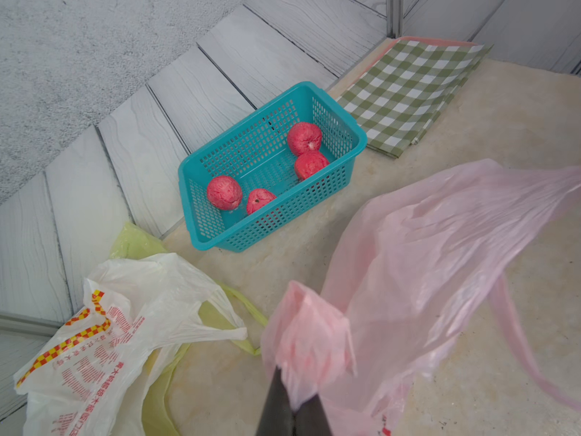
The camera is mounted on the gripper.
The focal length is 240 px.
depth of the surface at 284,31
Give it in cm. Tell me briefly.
Around 58.2 centimeters.
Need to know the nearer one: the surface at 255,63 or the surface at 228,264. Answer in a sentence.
That would be the surface at 228,264.
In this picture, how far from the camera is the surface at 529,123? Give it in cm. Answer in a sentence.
I'd estimate 44.8 centimeters.
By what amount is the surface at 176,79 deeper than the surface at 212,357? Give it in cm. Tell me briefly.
Just about 13.8 centimeters.
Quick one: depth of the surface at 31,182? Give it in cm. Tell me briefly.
About 49.7 centimeters from the camera.
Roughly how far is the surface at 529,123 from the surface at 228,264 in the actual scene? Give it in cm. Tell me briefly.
Just about 60.0 centimeters.
